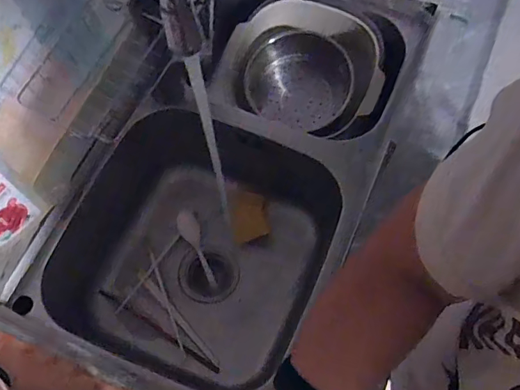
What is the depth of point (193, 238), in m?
0.823
